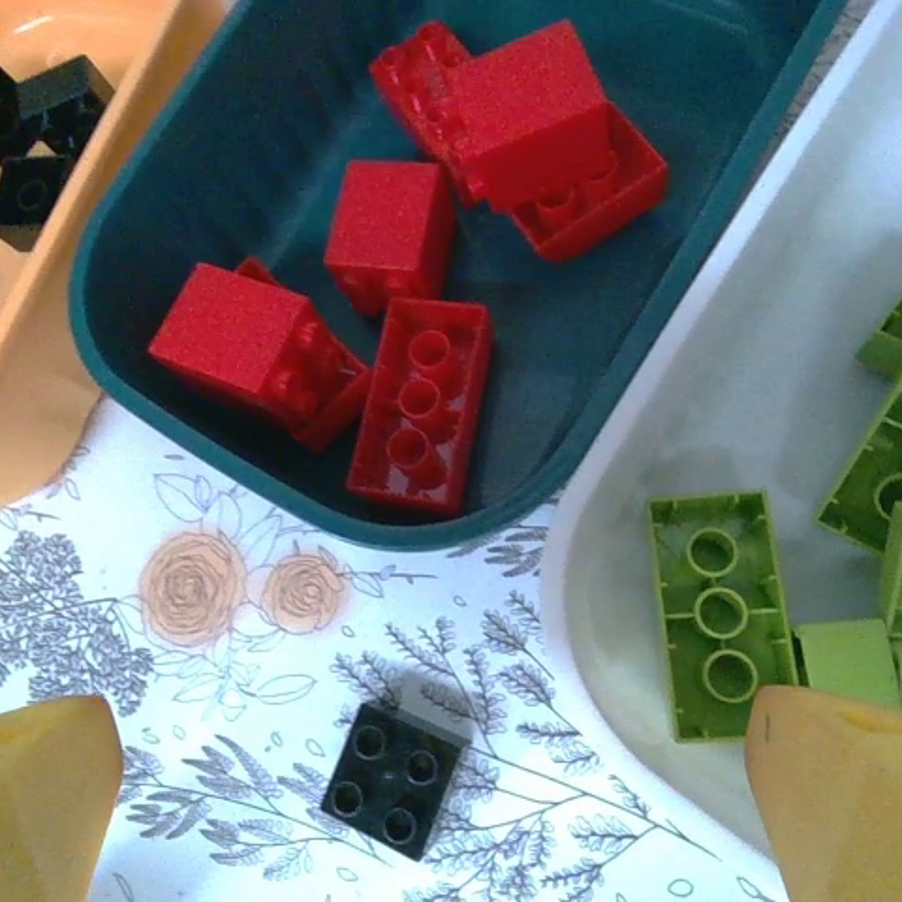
Prompt: Is the orange tub at pixel [8, 472] leftwards compared to the claw?
Response: Yes.

Prompt: Check whether the end effector's approach axis comes within 4 centimetres of the dark teal tub at pixel [271, 113].
Response: No.

Prompt: Question for the scene: gripper goes 20 centimetres ahead in its facing direction — is the white tub at pixel [795, 320] still beyond it?
Response: No.

Prompt: Camera view: the white tub at pixel [795, 320] left or right of the gripper?
Response: Right.

Prompt: Relative to the gripper, how far over to the left or right is the lone black brick at pixel [397, 775]?
Response: 0.8 centimetres to the left.

Prompt: What's the vertical misalignment between the gripper heading and the lone black brick at pixel [397, 775], seen in the wrist cam?
Response: 9.5 centimetres down.

